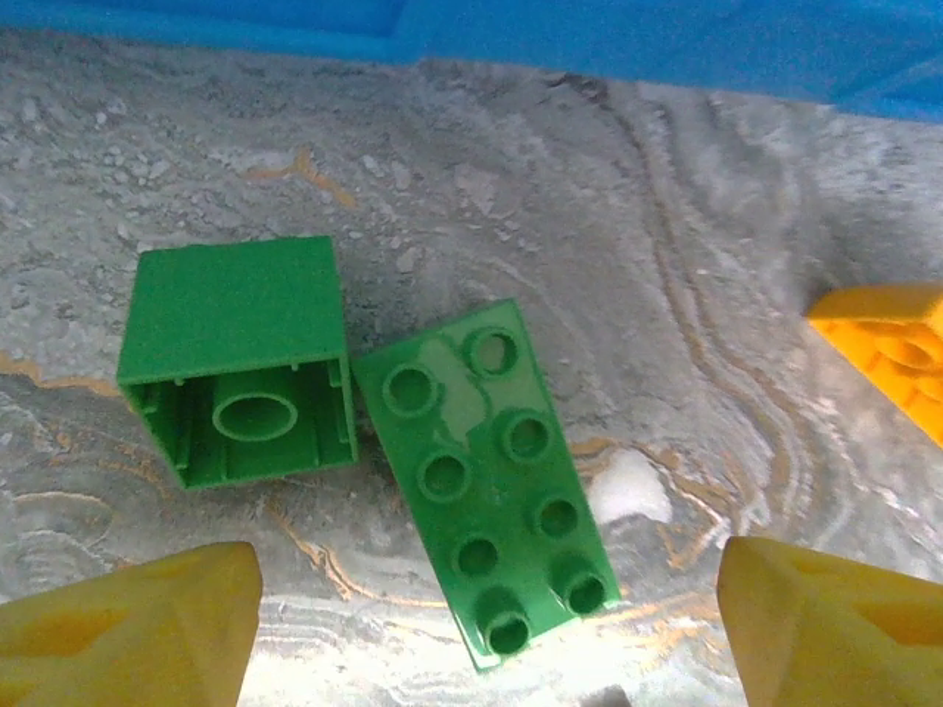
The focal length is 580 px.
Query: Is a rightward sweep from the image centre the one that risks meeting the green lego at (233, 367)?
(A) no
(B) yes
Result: A
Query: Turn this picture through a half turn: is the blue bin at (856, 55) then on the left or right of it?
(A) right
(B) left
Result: B
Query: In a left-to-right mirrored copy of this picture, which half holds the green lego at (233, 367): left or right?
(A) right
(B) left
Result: A
